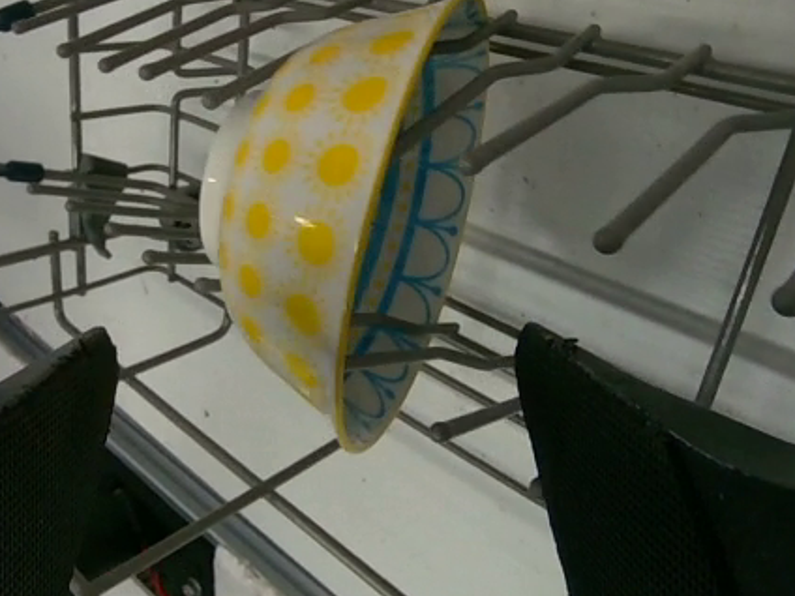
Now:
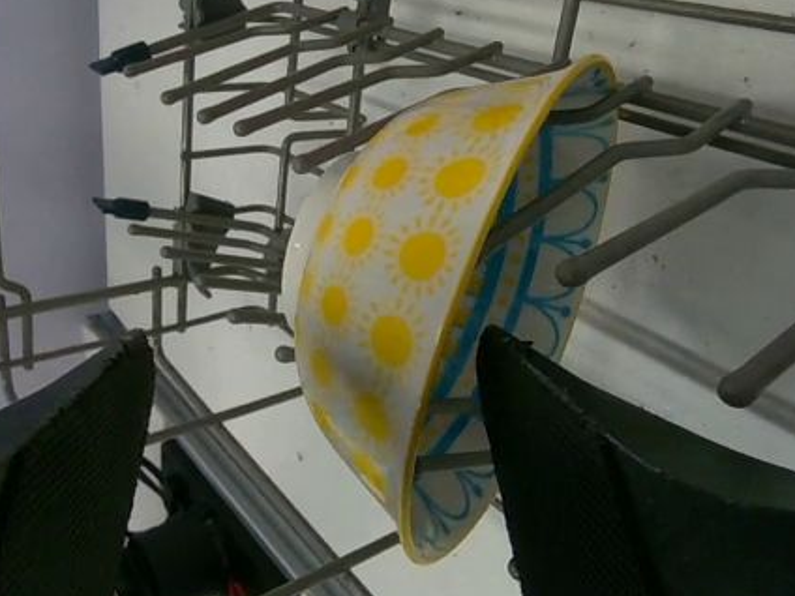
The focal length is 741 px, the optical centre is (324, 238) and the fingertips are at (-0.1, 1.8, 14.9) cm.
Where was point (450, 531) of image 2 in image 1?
[371, 427]
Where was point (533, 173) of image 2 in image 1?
[417, 103]
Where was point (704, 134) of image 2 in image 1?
[561, 55]
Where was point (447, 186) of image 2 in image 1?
[354, 102]
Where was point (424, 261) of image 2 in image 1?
[340, 169]
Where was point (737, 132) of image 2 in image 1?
[588, 53]
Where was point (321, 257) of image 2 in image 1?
[241, 180]
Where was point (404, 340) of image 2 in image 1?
[327, 240]
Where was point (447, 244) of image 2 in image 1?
[359, 152]
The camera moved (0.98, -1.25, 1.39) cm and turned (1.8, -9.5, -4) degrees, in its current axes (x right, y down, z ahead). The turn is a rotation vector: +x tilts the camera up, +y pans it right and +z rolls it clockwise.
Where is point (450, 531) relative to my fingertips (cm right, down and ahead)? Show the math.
Match in image 1: (371, 427)
Lens distortion: small
Without the rotation = (371, 427) rotated by (-1.8, 9.5, 4) degrees = (483, 464)
Parallax in y = 464 - 531 = -67 px
Pixels from centre = 464 - 238 = 226 px
Depth = (focal length * move down - pixels from centre * move ahead) / parallax = (741 * (-1.25) - 226 * 1.39) / (-67) = (-926.25 - 314.14) / (-67) = -1240.39 / (-67) = 18.5 cm
Right of the camera = (x - centre x) * depth / focal length = (450 - 324) * 18.5 / 741 = 3.1 cm
Down from the camera = (y - centre y) * depth / focal length = (531 - 238) * 18.5 / 741 = 7.3 cm
Offset = (right, down, depth) - fingertips = (3.1, 7.3, 18.5) - (-0.1, 1.8, 14.9) = (3.2, 5.5, 3.6) cm
Between the fingers? no
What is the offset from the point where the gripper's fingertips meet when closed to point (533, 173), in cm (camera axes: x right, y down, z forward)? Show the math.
Match in image 1: (417, 103)
Lens distortion: small
Without the rotation = (417, 103) rotated by (-1.8, 9.5, 4) degrees = (554, 134)
Parallax in y = 134 - 173 = -39 px
Pixels from centre = 134 - 238 = -104 px
Depth = (focal length * move down - pixels from centre * move ahead) / parallax = (741 * (-1.25) - (-104) * 1.39) / (-39) = (-926.25 - (-144.56)) / (-39) = -781.69 / (-39) = 20.0 cm
Right of the camera = (x - centre x) * depth / focal length = (533 - 324) * 20.0 / 741 = 5.6 cm
Down from the camera = (y - centre y) * depth / focal length = (173 - 238) * 20.0 / 741 = -1.8 cm
Offset = (right, down, depth) - fingertips = (5.6, -1.8, 20.0) - (-0.1, 1.8, 14.9) = (5.7, -3.6, 5.1) cm
Between the fingers? no
